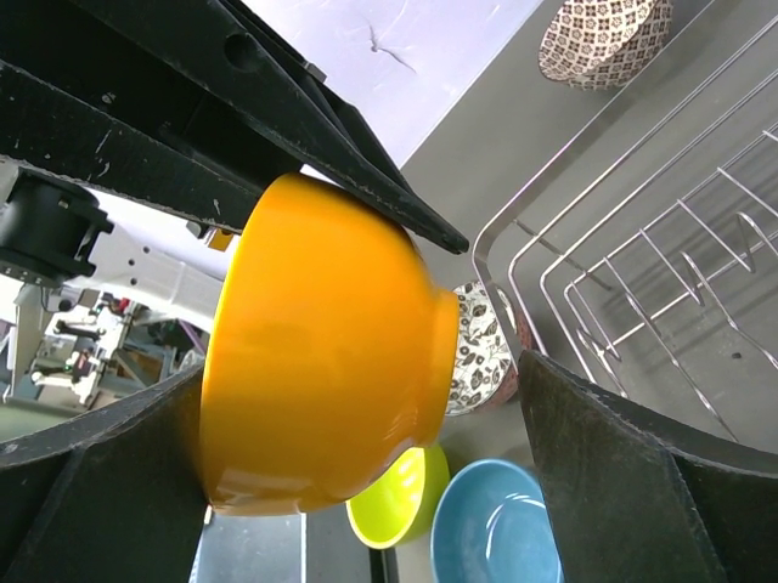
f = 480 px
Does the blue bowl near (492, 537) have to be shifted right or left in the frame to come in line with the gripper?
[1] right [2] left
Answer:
[2] left
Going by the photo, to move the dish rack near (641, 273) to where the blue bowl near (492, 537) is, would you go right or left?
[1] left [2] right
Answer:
[1] left
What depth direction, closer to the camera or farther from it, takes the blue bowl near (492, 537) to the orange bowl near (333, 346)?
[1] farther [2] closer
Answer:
[2] closer
